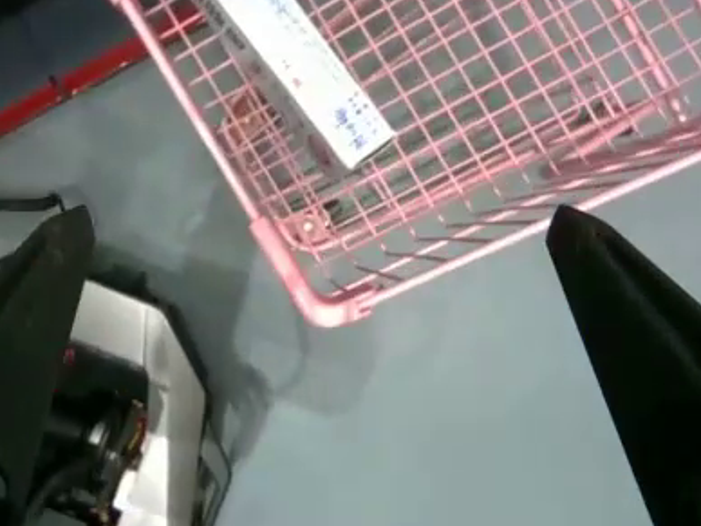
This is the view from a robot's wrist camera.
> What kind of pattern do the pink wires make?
They cross each other to make a grid with small open gaps.
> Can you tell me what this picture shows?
It shows a view down past two dark gripper fingers onto a pink wire cart holding a white printed box, with a grey floor below and part of a white and black machine at the lower left.
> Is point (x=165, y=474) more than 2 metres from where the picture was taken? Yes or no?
No.
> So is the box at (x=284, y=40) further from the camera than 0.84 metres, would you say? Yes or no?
No.
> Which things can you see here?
I can see a pink wire basket or cart, a white box with blue print, two dark gripper fingers, a white and black machine part with wires, a red bar and a grey floor.
